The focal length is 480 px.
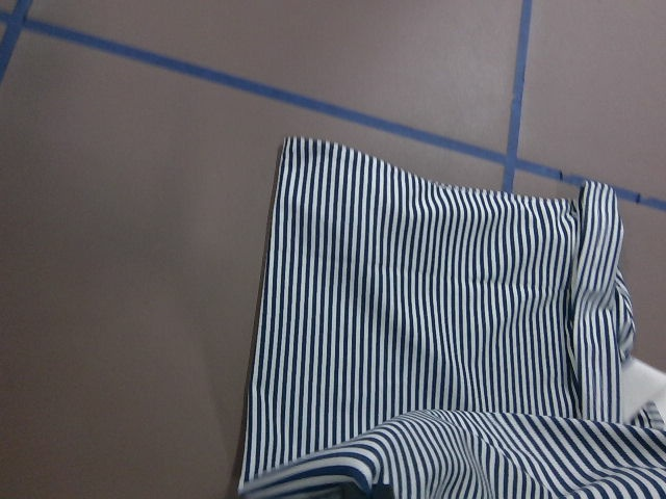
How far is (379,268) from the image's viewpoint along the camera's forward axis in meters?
0.370

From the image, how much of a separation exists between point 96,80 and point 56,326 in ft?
0.601

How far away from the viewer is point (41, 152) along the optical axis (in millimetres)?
346

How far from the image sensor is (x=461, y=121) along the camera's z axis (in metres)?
0.413

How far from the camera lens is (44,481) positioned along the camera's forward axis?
0.310 metres

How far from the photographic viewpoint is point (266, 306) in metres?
0.354

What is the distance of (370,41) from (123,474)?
0.380 meters

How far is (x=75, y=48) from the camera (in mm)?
364

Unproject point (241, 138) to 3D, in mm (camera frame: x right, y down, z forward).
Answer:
(-71, -88, 375)

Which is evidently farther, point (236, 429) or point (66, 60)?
point (66, 60)

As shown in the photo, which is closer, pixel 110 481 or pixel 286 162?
pixel 110 481

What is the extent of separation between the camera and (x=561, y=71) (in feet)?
1.449

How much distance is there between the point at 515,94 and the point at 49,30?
381 mm

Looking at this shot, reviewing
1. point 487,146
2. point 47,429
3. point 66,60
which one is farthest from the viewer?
point 487,146

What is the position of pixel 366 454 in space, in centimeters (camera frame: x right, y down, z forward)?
(1.8, 11.1, 26.5)

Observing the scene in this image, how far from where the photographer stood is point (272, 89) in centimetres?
38.7

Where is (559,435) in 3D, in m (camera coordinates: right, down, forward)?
(0.158, 0.128, 0.338)

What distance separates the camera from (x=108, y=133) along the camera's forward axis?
357 millimetres

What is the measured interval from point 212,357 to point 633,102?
1.435ft

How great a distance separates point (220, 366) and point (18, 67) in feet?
0.870

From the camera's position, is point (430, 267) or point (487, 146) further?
point (487, 146)

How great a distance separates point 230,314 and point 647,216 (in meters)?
0.372

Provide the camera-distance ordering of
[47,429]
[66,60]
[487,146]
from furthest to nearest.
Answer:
[487,146], [66,60], [47,429]
